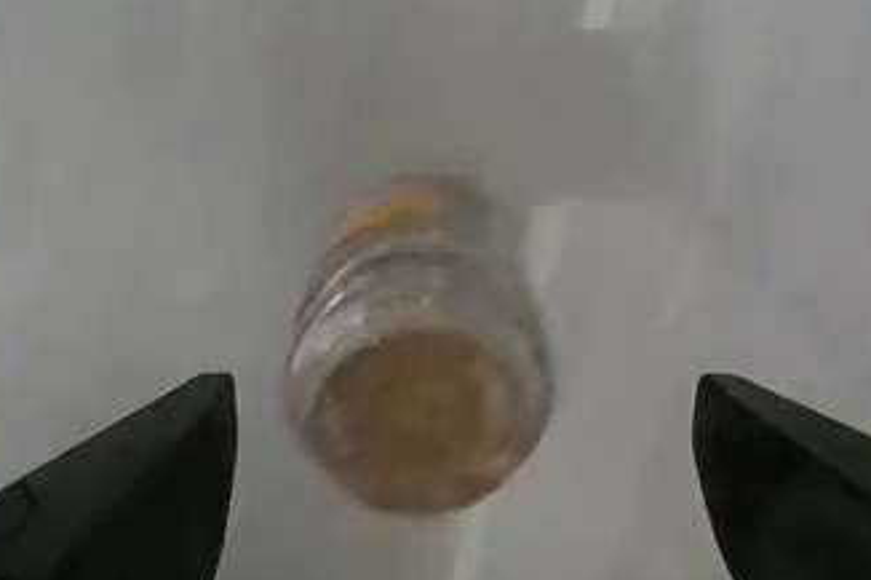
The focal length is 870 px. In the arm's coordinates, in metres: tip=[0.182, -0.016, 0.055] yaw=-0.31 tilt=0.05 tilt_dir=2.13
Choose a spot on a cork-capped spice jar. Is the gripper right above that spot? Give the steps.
Cork-capped spice jar: at (418, 346)
Going straight down, the gripper lands at: (474, 408)
Offset right in the image ≈ -0.007 m
Offset up in the image ≈ 0.008 m
Image right, in the arm's axes = (cos(yaw), sin(yaw)) = (cos(-0.31), sin(-0.31)) = (0.952, -0.305)
Image up, in the arm's axes = (-sin(yaw), cos(yaw)) = (0.305, 0.952)
Move = offset right × image right + offset up × image up = -0.007 × (0.952, -0.305) + 0.008 × (0.305, 0.952) = (-0.004, 0.010) m
Goal = tip + move = (0.182, -0.016) + (-0.004, 0.010) = (0.178, -0.006) m
Distance to move = √((-0.004)² + 0.010²) = 0.011 m
Lined up (within 0.02 m)? 0.011 < 0.02, so yes
